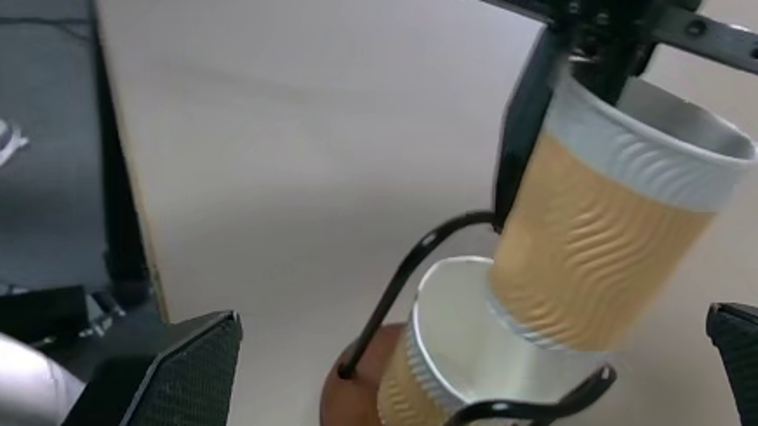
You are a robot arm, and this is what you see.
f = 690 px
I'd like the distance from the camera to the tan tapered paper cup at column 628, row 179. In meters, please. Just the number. 0.208
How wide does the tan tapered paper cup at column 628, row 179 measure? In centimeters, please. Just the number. 5.8
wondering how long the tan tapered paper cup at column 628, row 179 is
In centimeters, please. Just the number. 9.9
